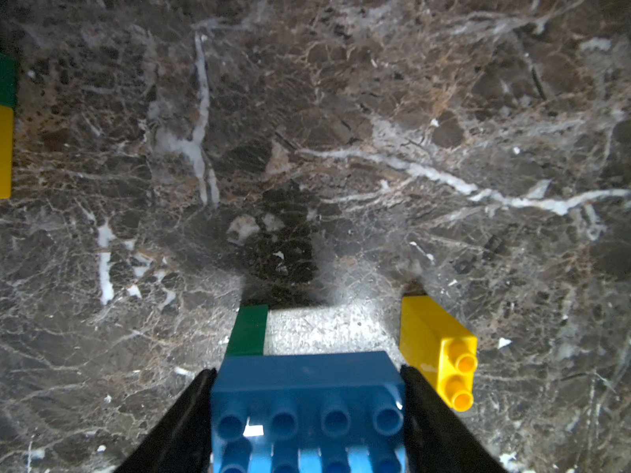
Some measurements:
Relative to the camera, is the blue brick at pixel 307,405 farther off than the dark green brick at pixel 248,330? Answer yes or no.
No.
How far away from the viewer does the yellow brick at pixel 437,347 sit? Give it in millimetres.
116 mm.
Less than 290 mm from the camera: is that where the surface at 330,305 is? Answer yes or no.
Yes.
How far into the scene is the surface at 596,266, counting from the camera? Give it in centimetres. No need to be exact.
16 cm.
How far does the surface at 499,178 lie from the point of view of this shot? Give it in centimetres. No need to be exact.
14 cm.
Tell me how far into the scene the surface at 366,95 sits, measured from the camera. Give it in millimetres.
126 mm.
